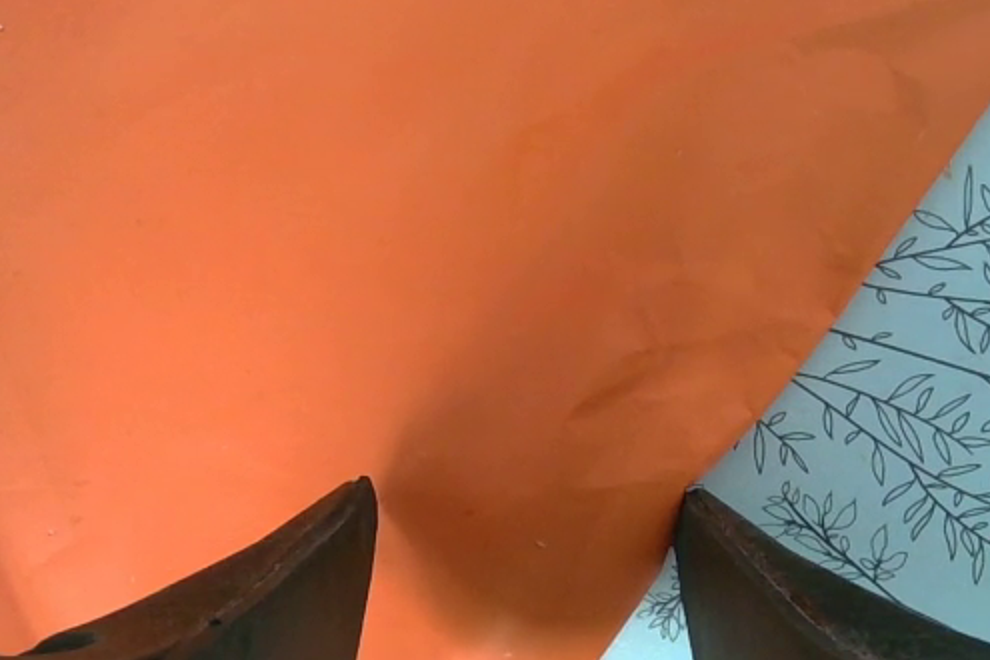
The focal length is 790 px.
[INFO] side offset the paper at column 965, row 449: Right by 3.0 in.
